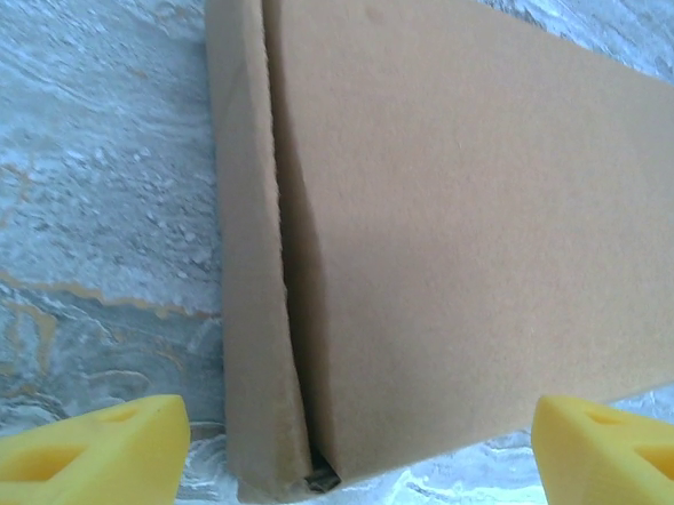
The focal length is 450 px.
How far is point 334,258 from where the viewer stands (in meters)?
0.111

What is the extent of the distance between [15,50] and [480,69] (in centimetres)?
15.3

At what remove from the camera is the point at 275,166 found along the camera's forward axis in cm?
11.4

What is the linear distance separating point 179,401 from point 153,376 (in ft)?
0.164

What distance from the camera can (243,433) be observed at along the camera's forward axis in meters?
0.120

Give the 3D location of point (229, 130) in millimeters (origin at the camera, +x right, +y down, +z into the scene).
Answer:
(-32, -36, 133)

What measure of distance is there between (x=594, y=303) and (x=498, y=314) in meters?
0.050

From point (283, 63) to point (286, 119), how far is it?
0.054 ft

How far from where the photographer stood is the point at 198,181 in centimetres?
15.9

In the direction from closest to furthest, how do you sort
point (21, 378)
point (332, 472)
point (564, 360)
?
1. point (332, 472)
2. point (21, 378)
3. point (564, 360)

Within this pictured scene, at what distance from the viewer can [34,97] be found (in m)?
0.141

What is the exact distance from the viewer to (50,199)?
13.6 cm

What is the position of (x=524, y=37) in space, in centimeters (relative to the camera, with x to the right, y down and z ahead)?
(7.7, -8.8, 18.0)

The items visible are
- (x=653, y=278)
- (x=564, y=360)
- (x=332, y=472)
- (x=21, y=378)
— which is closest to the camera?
(x=332, y=472)

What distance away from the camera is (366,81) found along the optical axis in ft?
0.430

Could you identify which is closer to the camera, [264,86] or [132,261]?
[264,86]

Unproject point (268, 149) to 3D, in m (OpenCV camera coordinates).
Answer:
(-0.017, -0.026, 0.113)

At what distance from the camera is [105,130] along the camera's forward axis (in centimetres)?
14.8

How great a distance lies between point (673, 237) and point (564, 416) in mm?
172

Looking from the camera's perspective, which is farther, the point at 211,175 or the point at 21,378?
the point at 211,175

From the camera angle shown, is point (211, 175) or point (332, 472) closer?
point (332, 472)

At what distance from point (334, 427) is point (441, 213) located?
6.8 cm

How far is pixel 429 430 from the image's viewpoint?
11.2 cm
